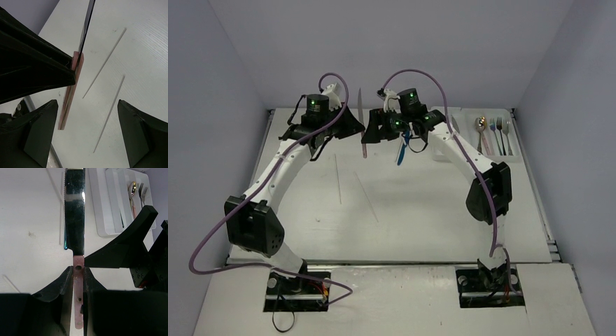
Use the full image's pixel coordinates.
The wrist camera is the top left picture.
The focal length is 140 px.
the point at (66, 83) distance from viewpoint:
12.0 cm.
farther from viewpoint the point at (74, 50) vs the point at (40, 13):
The point at (40, 13).
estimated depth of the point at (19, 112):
60.0 cm.
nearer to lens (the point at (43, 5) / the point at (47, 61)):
The point at (47, 61).
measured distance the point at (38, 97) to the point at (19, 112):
13.2 cm.
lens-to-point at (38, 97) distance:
54.9 cm.
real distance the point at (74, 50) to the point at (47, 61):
36.5 cm.
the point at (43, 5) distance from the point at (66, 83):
55.7 cm.
